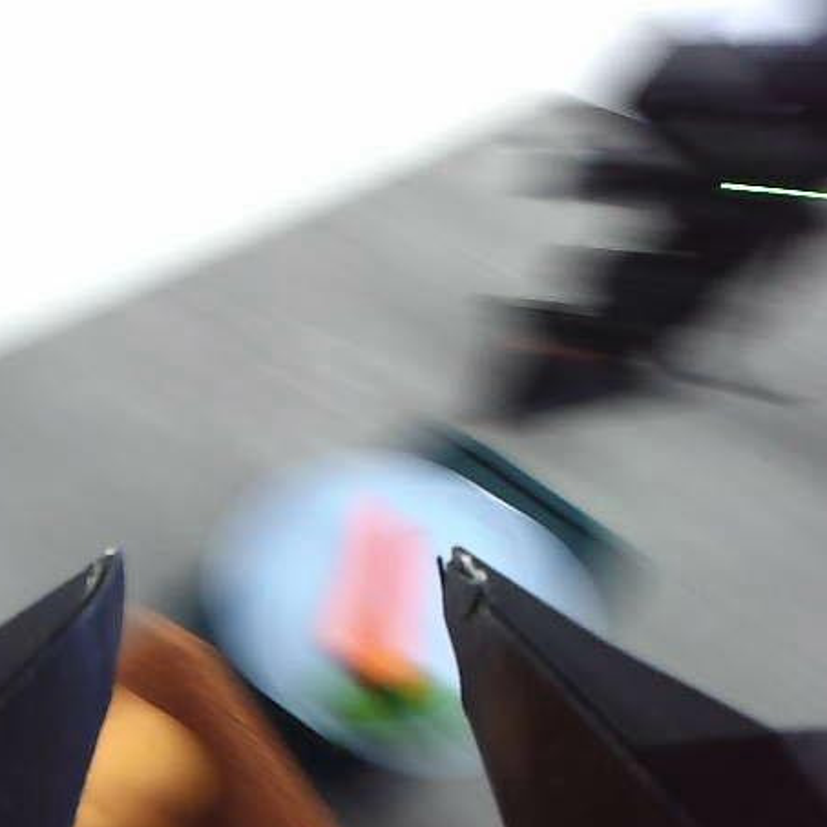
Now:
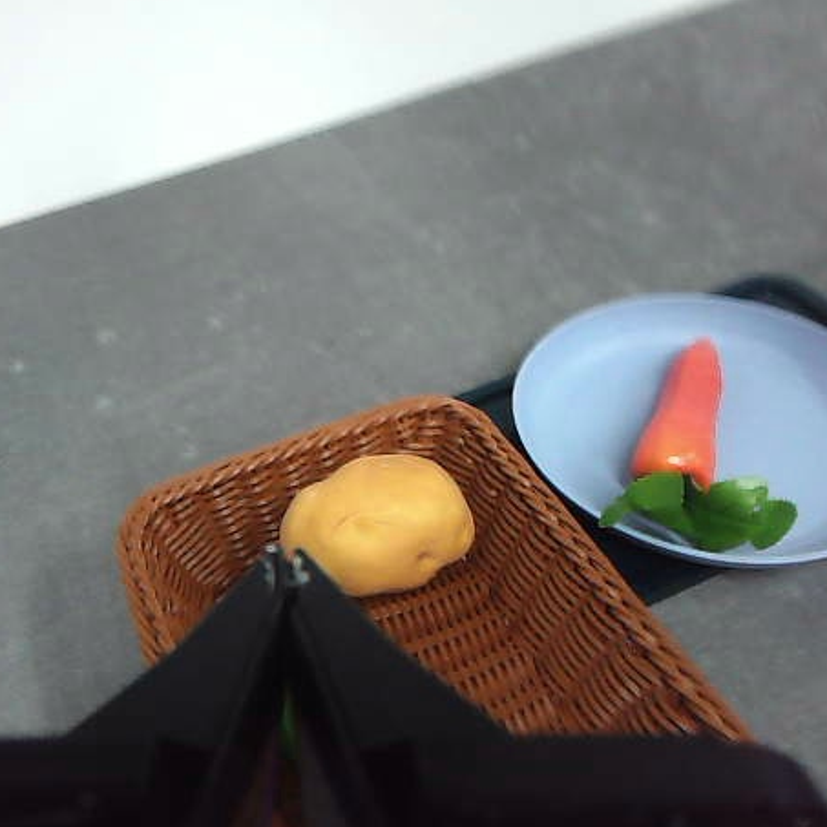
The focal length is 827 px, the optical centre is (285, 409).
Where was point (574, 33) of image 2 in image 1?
[282, 194]
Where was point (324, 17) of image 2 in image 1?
[37, 210]
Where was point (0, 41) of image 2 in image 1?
out of view
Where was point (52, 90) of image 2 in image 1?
out of view
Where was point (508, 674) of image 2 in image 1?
out of view
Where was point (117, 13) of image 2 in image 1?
out of view
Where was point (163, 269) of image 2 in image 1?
out of view
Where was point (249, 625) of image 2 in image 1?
on the gripper
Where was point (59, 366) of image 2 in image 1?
out of view
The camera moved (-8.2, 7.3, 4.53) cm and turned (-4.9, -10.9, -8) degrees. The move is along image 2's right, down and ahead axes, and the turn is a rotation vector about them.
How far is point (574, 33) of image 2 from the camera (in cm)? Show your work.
Same point in image 1: (282, 194)
Lens distortion: small
Without the rotation = (282, 194) rotated by (4.9, 10.9, 8) degrees = (480, 124)
Shift in x = 480 − 574 = -94 px
Pixels from centre = 480 − 285 = 195 px
Depth = (focal length × move right − pixels from centre × move ahead) ÷ shift = (827 × (-8.2) − 195 × 4.53) ÷ (-94) = (-6781.4 − 883.35) ÷ (-94) = -7664.75 ÷ (-94) = 81.5 cm
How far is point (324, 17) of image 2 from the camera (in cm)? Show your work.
Same point in image 1: (37, 210)
Lens distortion: small
Without the rotation = (37, 210) rotated by (4.9, 10.9, 8) degrees = (231, 120)
Shift in y = 120 − 17 = 103 px
Pixels from centre = 120 − 409 = -289 px
Depth = (focal length × move down − pixels from centre × move ahead) ÷ shift = (827 × 7.3 − (-289) × 4.53) ÷ 103 = (6037.1 − (-1309.17)) ÷ 103 = 7346.27 ÷ 103 = 71.3 cm
